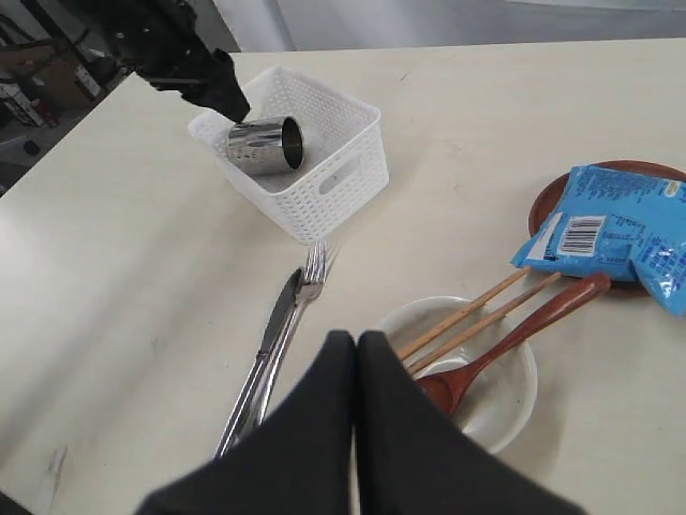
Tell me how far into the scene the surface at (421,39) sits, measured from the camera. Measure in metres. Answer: Looks like 1.087 metres.
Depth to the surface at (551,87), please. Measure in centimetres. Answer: Around 61.9 centimetres.
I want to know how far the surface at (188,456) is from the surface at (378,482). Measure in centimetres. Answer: About 43.4 centimetres apart.
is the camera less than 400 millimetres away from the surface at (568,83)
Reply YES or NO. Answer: NO.
